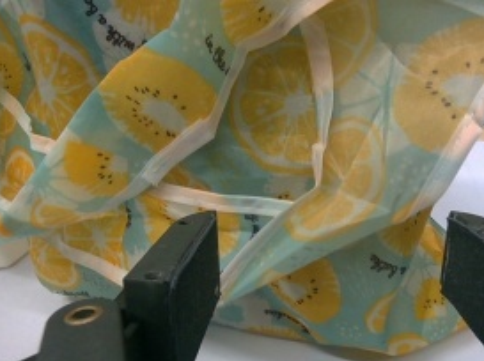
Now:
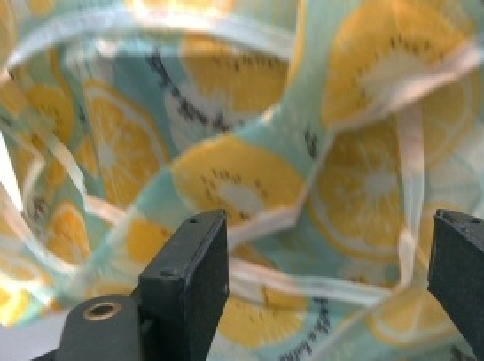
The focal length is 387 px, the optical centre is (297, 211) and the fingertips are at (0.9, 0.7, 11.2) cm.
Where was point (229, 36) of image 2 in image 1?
out of view
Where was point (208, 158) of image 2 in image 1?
[128, 73]
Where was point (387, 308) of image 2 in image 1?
[303, 212]
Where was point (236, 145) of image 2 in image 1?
[148, 56]
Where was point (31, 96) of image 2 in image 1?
out of view
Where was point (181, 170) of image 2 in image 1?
[108, 90]
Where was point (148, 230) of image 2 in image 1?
[84, 153]
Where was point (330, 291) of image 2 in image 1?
[259, 207]
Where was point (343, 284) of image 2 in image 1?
[270, 200]
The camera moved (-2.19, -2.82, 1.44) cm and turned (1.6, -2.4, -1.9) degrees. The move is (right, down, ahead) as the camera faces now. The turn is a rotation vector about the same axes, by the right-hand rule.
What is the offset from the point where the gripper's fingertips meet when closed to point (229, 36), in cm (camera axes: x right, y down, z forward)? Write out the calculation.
Match in image 1: out of view, so can't triangulate
Estimated depth: about 11.9 cm
Right of the camera = (x - centre x) * depth / focal length = (229 - 297) * 11.9 / 387 = -2.1 cm
Down from the camera = (y - centre y) * depth / focal length = (36 - 211) * 11.9 / 387 = -5.4 cm
Offset = (right, down, depth) - fingertips = (-2.1, -5.4, 11.9) - (0.9, 0.7, 11.2) = (-3.0, -6.1, 0.7) cm
Between the fingers? no
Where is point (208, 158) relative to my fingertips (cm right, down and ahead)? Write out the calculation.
Match in image 1: (128, 73)
Lens distortion: small
Corrected for the turn = (128, 73) rotated by (-1.6, 2.4, 1.9) degrees = (153, 82)
Shift in y = 82 - 158 = -76 px
Pixels from centre = 82 - 211 = -129 px
Depth = (focal length * move down - pixels from centre * move ahead) / shift = (387 * (-2.82) - (-129) * 1.44) / (-76) = (-1091.34 - (-185.76)) / (-76) = -905.58 / (-76) = 11.9 cm
Right of the camera = (x - centre x) * depth / focal length = (208 - 297) * 11.9 / 387 = -2.7 cm
Down from the camera = (y - centre y) * depth / focal length = (158 - 211) * 11.9 / 387 = -1.6 cm
Offset = (right, down, depth) - fingertips = (-2.7, -1.6, 11.9) - (0.9, 0.7, 11.2) = (-3.6, -2.3, 0.7) cm
Between the fingers? no
